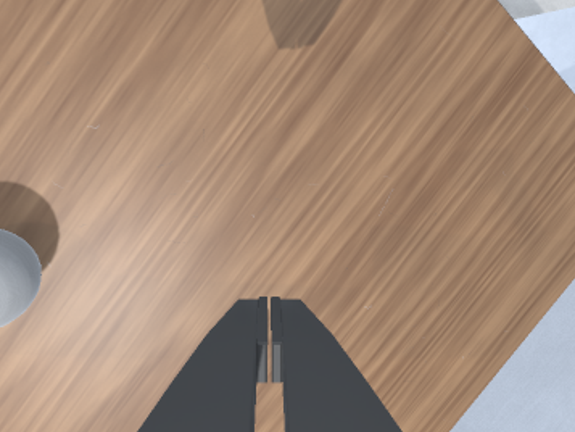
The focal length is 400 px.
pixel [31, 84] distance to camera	18.4 cm
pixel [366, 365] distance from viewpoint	29.2 cm
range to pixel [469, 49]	24.2 cm
